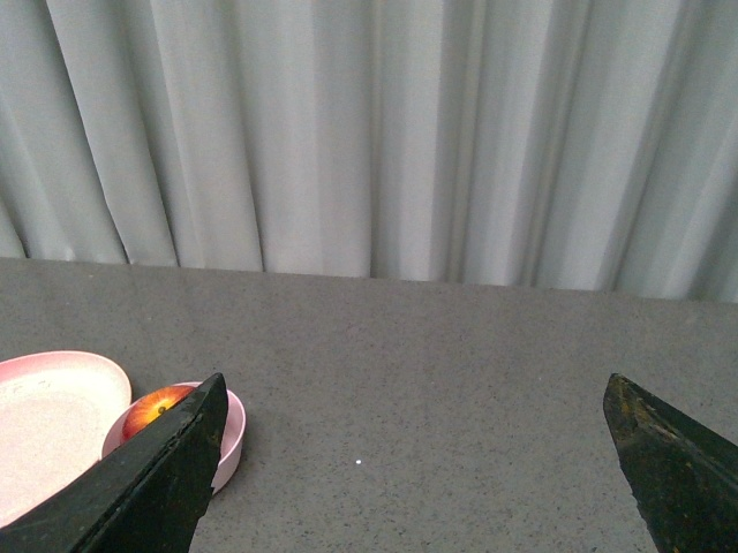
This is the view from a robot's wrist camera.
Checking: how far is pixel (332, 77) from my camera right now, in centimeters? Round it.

58 centimeters

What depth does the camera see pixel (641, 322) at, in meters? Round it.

0.62 meters

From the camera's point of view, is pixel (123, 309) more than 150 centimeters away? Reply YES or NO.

NO

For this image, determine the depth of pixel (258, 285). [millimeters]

710 millimeters

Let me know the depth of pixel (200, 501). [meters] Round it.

0.09 meters

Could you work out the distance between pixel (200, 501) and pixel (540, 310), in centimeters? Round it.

63 centimeters

